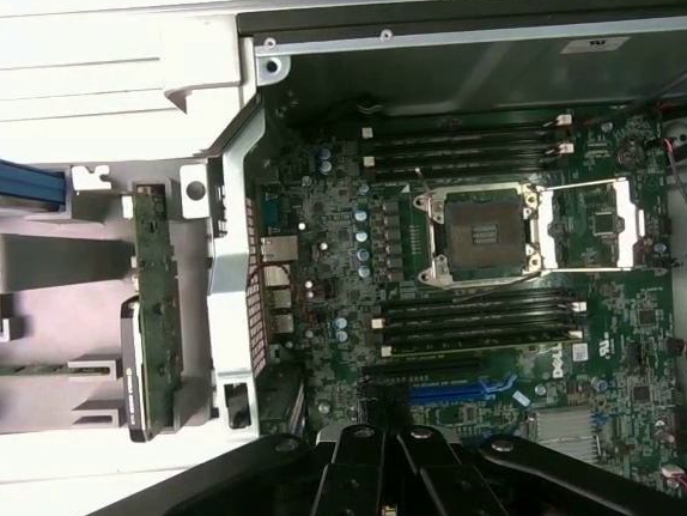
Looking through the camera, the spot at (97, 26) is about 37.0 centimeters away.
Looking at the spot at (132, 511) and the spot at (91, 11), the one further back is the spot at (91, 11).
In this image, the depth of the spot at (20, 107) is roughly 37.4 centimeters.
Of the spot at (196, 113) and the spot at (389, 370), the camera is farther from the spot at (389, 370).
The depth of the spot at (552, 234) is 33.7 centimeters.
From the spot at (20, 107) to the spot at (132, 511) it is 40.2 centimeters.
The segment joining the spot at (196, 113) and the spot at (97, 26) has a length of 24.0 centimeters.
